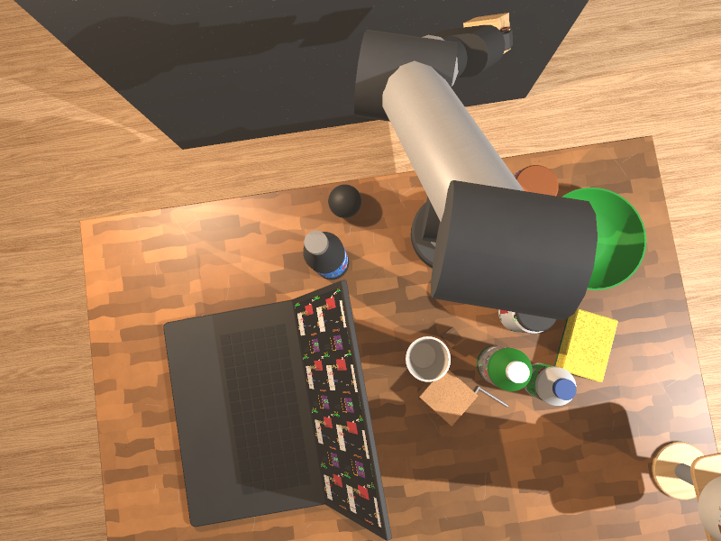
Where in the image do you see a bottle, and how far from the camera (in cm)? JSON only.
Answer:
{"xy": [325, 254], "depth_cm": 70.5}

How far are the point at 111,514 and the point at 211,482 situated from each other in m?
0.181

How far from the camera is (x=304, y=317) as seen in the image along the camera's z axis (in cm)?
83.9

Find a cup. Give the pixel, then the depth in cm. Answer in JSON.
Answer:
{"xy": [428, 359], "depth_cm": 87.4}

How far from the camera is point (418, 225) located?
2.840 feet

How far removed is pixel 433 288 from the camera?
42.1 centimetres

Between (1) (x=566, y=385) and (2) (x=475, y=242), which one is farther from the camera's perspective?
(1) (x=566, y=385)

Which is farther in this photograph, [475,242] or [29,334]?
[29,334]

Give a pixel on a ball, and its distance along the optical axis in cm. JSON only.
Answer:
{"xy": [344, 201], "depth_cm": 85.3}

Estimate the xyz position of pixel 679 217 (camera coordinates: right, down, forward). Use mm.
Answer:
(914, -151, 1495)

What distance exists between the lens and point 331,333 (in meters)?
0.749

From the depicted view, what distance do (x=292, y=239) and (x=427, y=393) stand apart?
13.60 inches

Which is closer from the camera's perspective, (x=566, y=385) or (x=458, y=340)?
(x=566, y=385)

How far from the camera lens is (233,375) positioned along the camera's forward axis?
87.3 cm

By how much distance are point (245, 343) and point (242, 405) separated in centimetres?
10.1

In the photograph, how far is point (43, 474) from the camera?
1.485 metres

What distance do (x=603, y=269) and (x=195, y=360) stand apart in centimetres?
70.3

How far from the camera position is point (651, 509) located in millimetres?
841

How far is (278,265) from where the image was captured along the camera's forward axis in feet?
2.962

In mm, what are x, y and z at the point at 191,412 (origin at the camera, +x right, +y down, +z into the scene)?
(-282, 237, 871)
